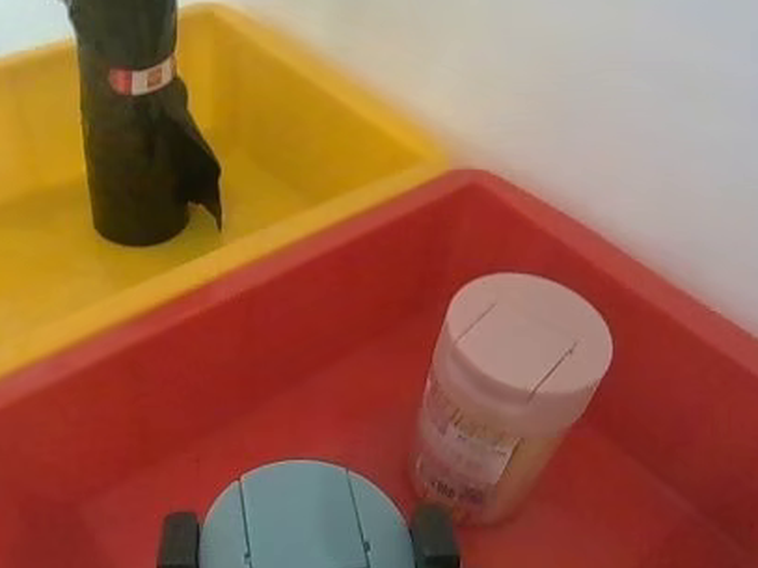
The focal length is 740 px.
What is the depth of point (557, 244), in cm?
27.2
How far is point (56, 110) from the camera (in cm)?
35.3
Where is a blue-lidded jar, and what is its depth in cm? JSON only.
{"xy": [297, 527], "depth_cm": 17.3}
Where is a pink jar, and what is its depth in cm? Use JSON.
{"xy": [507, 399], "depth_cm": 20.9}
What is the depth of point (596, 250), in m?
0.269
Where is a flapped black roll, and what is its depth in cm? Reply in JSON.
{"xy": [135, 118], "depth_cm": 29.9}
